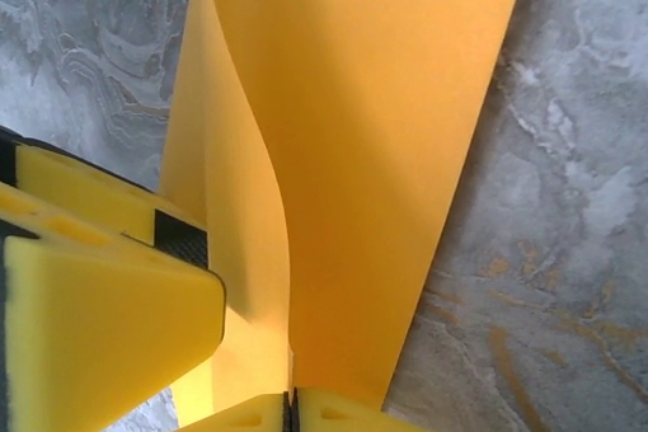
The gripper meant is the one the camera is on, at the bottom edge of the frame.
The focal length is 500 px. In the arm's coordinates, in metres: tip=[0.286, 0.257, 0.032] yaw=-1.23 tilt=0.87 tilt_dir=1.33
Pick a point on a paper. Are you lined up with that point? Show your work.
Paper: pixel (374, 149)
Spot straight below the gripper: (344, 393)
Offset right in the picture ≈ 0.010 m
Offset up in the picture ≈ 0.049 m
Picture right, in the arm's axes = (cos(yaw), sin(yaw)) = (cos(-1.23), sin(-1.23)) = (0.334, -0.942)
Picture up, in the arm's axes = (-sin(yaw), cos(yaw)) = (0.942, 0.334)
Move = offset right · picture right + offset up · picture up = 0.010 · (0.334, -0.942) + 0.049 · (0.942, 0.334) = (0.049, 0.007) m
Goal = tip + move = (0.286, 0.257) + (0.049, 0.007) = (0.335, 0.264) m
Length of the move = √(0.049² + 0.007²) = 0.049 m
Lined up (within 0.02 m)? 0.049 ≥ 0.02, so no
